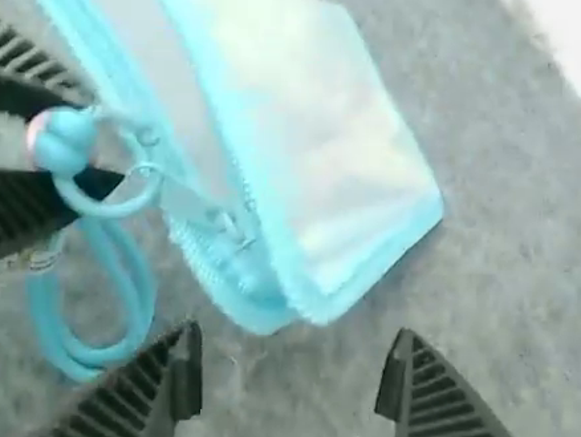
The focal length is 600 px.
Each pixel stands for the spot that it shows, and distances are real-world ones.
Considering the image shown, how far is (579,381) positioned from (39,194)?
0.286 m

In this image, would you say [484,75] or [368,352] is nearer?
[368,352]

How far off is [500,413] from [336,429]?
0.088 meters

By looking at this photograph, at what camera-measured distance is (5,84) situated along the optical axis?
0.405 ft

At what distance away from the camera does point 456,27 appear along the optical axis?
0.395m

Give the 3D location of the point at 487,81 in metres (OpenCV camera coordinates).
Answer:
(0.122, -0.085, 0.384)

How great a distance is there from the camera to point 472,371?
11.21 inches

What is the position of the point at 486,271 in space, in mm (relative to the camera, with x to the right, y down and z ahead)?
(101, 28, 315)

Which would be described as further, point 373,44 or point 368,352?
point 373,44

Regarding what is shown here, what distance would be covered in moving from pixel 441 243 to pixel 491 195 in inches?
2.10

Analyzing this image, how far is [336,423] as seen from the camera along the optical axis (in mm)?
244

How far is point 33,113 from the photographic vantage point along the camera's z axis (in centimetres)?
13.1

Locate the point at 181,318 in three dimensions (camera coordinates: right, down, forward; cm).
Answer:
(-4.3, 3.9, 23.3)

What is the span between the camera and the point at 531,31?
0.422 meters

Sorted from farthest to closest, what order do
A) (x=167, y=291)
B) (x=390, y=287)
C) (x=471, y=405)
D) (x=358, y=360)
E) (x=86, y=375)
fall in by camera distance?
(x=390, y=287) → (x=358, y=360) → (x=167, y=291) → (x=86, y=375) → (x=471, y=405)

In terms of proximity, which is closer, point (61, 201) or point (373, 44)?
point (61, 201)

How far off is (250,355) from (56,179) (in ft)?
0.444

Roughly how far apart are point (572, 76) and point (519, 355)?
0.214 m

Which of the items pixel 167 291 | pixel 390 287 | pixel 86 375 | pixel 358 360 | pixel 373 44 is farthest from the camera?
pixel 373 44

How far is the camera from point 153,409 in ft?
0.309

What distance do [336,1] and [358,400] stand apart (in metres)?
0.228

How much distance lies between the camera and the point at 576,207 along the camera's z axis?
1.209ft

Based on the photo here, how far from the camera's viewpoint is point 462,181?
33.7 cm
